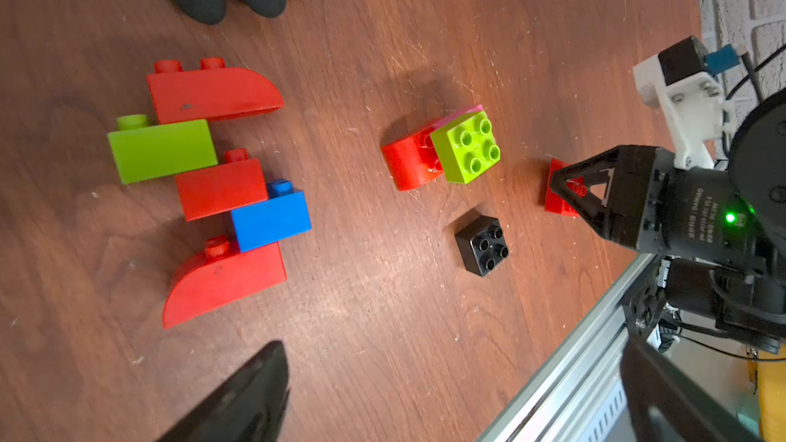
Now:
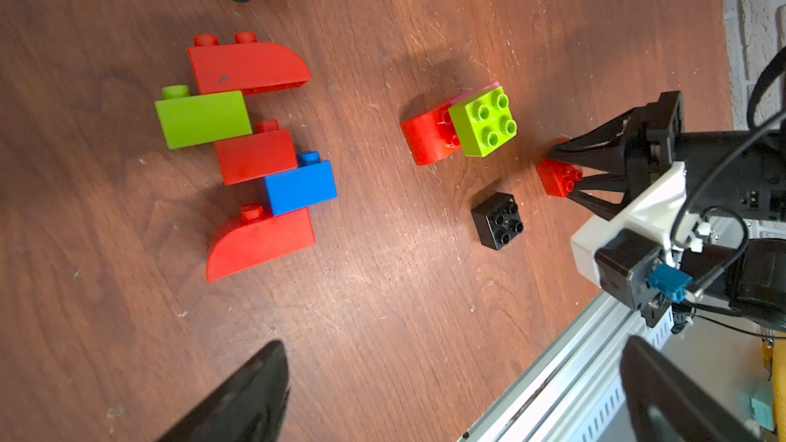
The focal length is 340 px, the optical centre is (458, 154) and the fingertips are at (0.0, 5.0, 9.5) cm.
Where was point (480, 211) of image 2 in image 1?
[464, 236]
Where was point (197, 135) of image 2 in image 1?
[154, 169]
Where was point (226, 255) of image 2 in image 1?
[187, 296]
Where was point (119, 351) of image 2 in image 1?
[62, 407]
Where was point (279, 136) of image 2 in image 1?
[248, 167]
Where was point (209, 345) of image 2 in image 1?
[168, 393]
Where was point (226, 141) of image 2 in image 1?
[188, 173]
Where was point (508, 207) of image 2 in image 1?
[493, 231]
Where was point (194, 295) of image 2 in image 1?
[152, 339]
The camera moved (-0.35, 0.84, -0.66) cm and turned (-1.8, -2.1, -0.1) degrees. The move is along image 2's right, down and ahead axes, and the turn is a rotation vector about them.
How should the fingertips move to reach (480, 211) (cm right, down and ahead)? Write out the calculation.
Same point in image 1: (464, 236)
Lens distortion: small, but non-square pixels can throw off triangulation
Depth by eye: about 26.9 cm
Right of the camera: about 1.8 cm
Down from the camera: about 4.3 cm
Offset = (right, down, depth) - fingertips = (1.8, 4.3, 26.9) - (0.0, 5.0, 9.5) = (1.8, -0.7, 17.4) cm
Between the fingers? no
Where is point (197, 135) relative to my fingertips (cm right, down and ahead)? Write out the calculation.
Same point in image 1: (154, 169)
Lens distortion: small, but non-square pixels can throw off triangulation
Depth by eye: about 14.7 cm
Right of the camera = (x - centre x) * depth / focal length = (197 - 458) * 14.7 / 340 = -11.3 cm
Down from the camera = (y - centre y) * depth / focal length = (135 - 154) * 14.7 / 340 = -0.8 cm
Offset = (right, down, depth) - fingertips = (-11.3, -0.8, 14.7) - (0.0, 5.0, 9.5) = (-11.3, -5.8, 5.2) cm
Between the fingers? no
